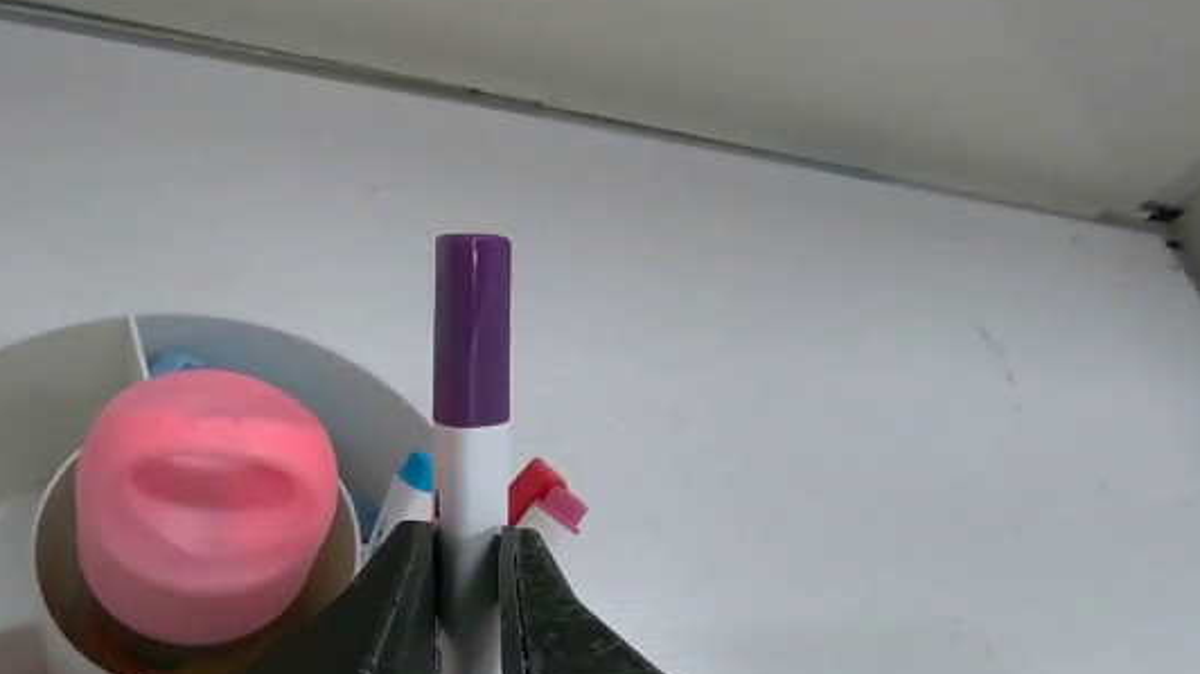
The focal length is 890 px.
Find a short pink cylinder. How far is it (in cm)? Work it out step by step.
Position in the image: (206, 467)
Edges: (206, 370), (206, 643)
Span in pixels = 643 - 370 = 273 px
Real span ≈ 4.7 cm
Depth = focal length * real span / span in pixels = 890 * 4.7 / 273 = 15.3 cm
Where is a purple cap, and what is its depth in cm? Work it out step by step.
Position in the image: (477, 264)
Edges: (470, 427), (473, 235)
Span in pixels = sqrt((473 - 470)^2 + (427 - 235)^2) = 192 px
Real span ≈ 3.0 cm
Depth = focal length * real span / span in pixels = 890 * 3.0 / 192 = 13.9 cm
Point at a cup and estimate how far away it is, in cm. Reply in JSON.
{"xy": [95, 654], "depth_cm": 15.7}
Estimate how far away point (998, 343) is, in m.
0.523
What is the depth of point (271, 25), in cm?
43.7
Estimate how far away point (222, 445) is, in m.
0.145
